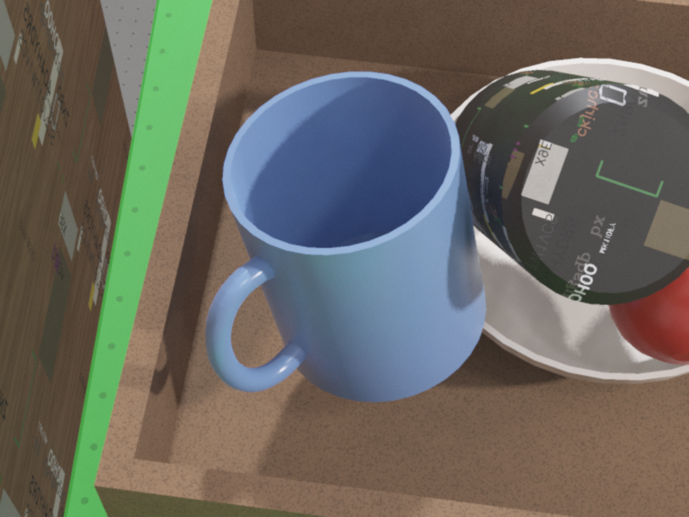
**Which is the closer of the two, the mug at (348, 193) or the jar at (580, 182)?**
the jar

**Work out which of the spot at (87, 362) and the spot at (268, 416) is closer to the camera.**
the spot at (268, 416)

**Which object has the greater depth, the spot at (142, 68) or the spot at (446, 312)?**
the spot at (142, 68)

